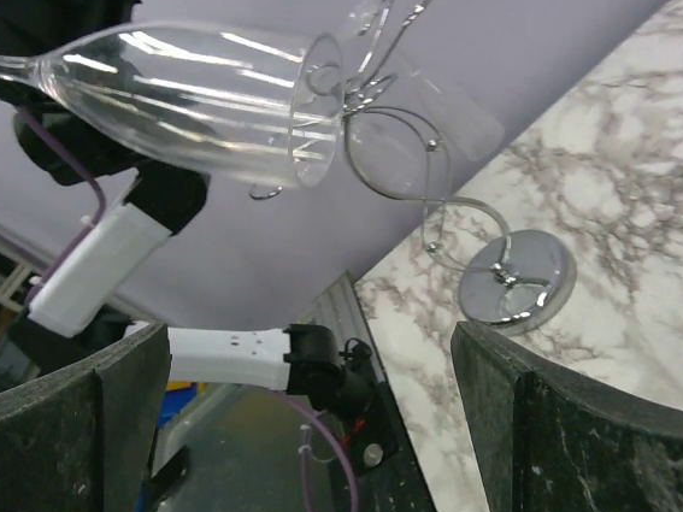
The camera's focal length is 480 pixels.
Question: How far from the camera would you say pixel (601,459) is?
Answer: Around 6.9cm

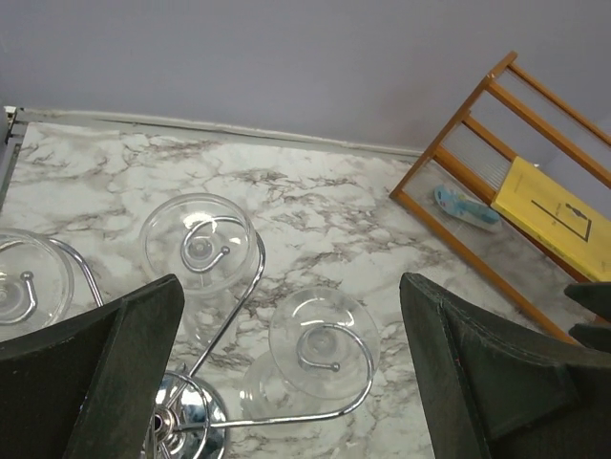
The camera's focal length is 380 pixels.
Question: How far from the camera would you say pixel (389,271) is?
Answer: Around 67.1cm

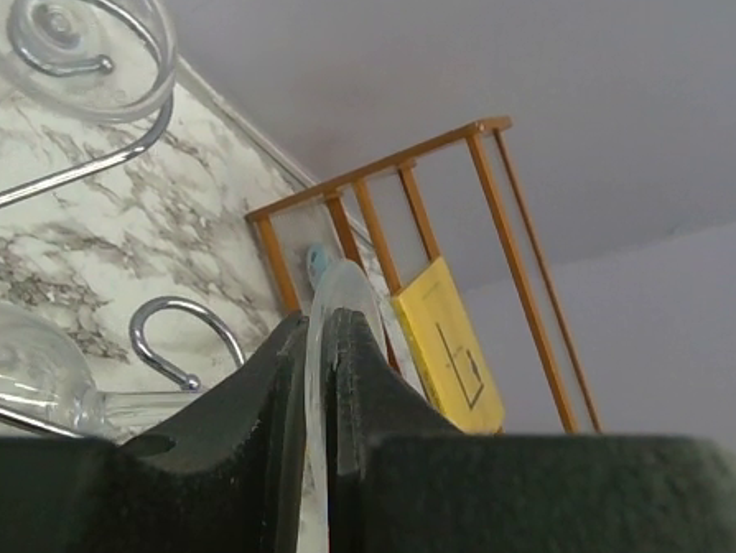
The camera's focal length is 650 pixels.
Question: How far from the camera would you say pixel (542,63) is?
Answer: Around 71.7cm

